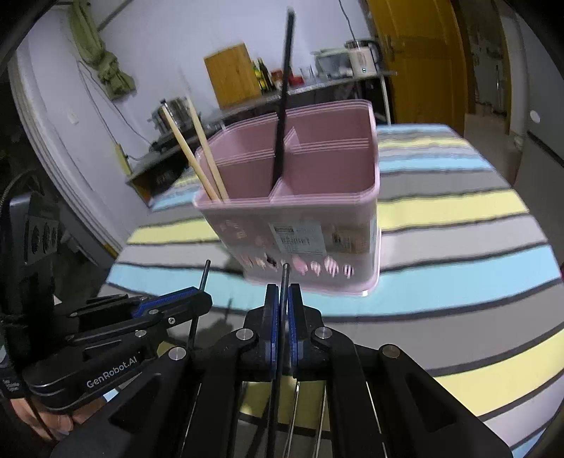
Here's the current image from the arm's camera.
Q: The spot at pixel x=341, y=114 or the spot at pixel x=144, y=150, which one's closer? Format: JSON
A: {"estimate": "spot at pixel x=341, y=114"}
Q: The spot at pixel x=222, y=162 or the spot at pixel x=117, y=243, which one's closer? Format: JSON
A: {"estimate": "spot at pixel x=222, y=162"}
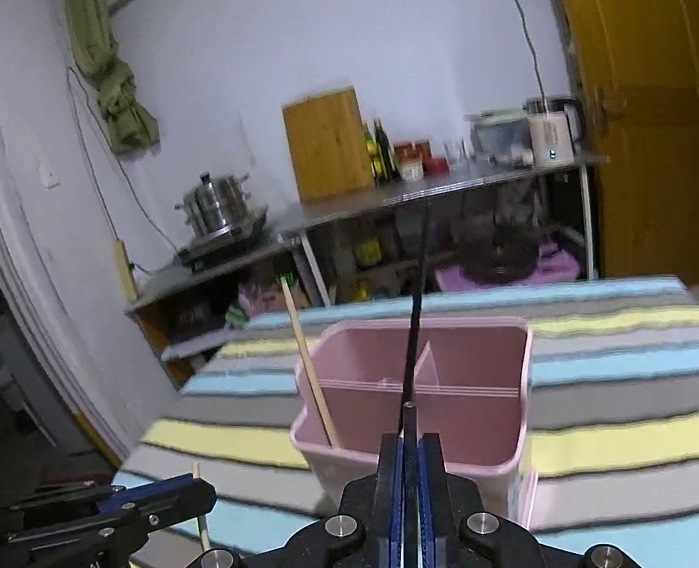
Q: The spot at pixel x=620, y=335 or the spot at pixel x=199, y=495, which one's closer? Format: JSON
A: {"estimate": "spot at pixel x=199, y=495"}
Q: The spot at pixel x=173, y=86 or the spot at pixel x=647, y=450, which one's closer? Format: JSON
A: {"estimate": "spot at pixel x=647, y=450"}
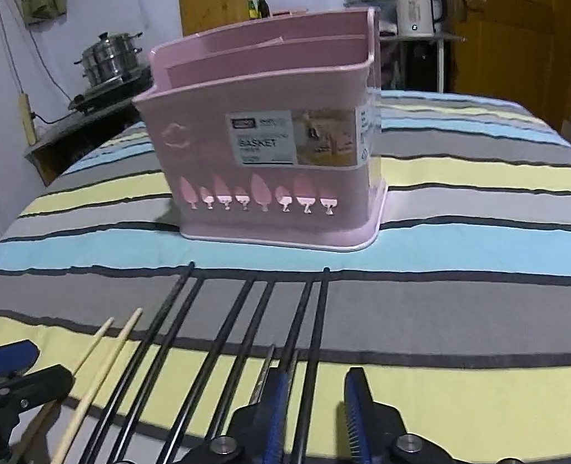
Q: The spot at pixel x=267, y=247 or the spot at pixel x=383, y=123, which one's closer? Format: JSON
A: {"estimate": "spot at pixel x=267, y=247"}
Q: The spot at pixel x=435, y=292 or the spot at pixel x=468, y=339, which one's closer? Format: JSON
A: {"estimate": "spot at pixel x=468, y=339"}
